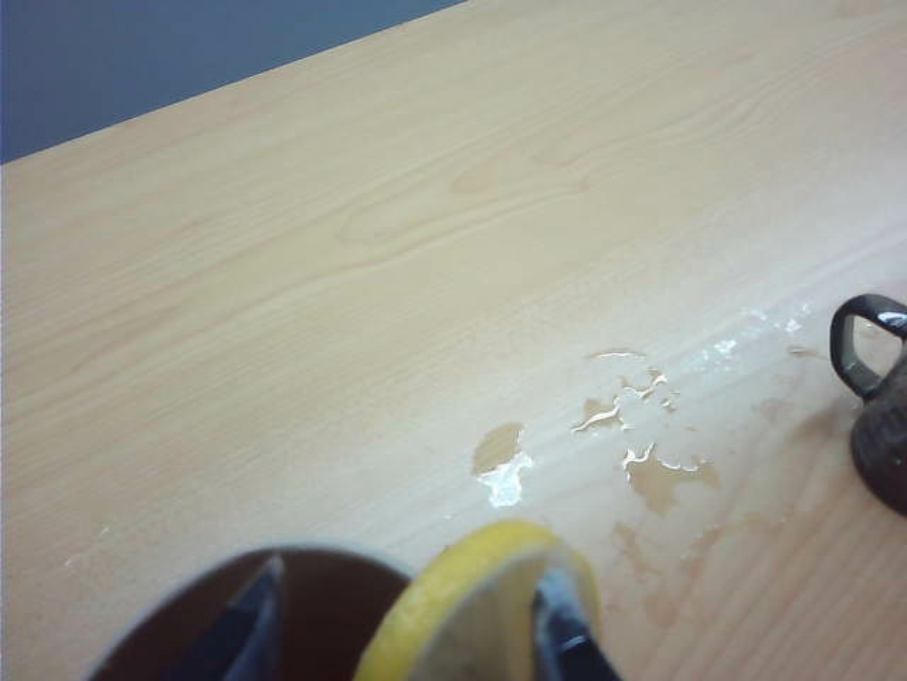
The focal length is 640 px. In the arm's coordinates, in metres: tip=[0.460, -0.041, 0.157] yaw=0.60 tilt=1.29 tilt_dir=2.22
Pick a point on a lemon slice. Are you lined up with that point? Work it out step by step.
Lemon slice: at (476, 605)
Spot straight below the gripper: (402, 600)
Offset right in the picture ≈ 0.010 m
Offset up in the picture ≈ -0.001 m
Picture right, in the arm's axes = (cos(yaw), sin(yaw)) = (cos(0.60), sin(0.60)) = (0.825, 0.565)
Picture up, in the arm's axes = (-sin(yaw), cos(yaw)) = (-0.565, 0.825)
Move = offset right × picture right + offset up × picture up = 0.010 × (0.825, 0.565) + (-0.001) × (-0.565, 0.825) = (0.009, 0.005) m
Goal = tip + move = (0.460, -0.041) + (0.009, 0.005) = (0.469, -0.036) m
Distance to move = √(0.009² + 0.005²) = 0.010 m
Lined up (within 0.02 m)? 0.010 < 0.02, so yes
